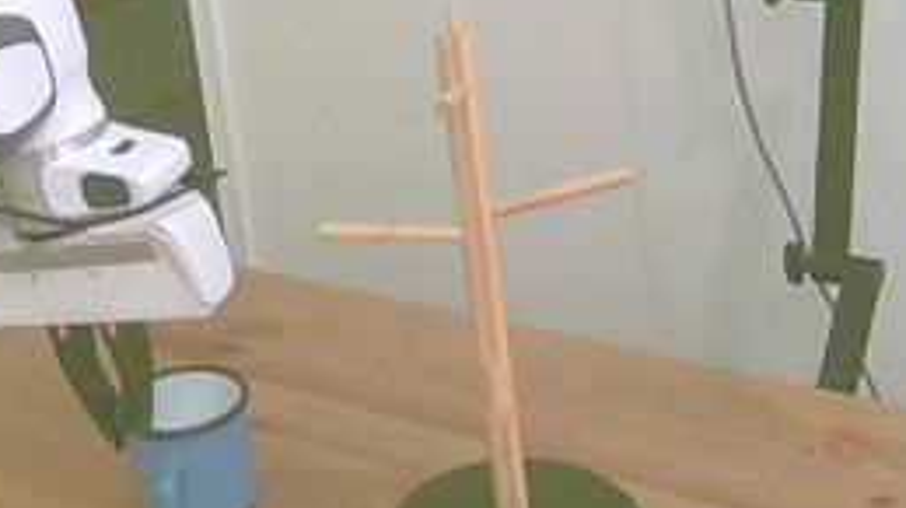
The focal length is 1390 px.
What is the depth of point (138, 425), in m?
0.892
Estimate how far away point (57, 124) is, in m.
0.820
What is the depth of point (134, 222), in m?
0.821
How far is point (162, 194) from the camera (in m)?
0.817
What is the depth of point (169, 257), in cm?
83.1
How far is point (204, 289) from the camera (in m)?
0.826
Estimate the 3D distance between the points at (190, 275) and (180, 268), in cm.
0.9
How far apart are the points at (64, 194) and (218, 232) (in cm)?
9.7
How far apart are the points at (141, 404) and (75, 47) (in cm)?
23.8
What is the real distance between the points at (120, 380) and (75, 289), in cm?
6.9
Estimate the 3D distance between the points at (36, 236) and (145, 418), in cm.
14.6
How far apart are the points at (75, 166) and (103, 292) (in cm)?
9.0
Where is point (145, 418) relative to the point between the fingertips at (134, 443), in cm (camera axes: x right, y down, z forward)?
0.9, -2.0, -1.7
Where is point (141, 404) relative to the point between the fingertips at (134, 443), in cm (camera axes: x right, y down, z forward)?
0.7, -3.1, -2.3
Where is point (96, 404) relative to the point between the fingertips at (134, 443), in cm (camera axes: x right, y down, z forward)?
-2.4, -2.8, -1.3
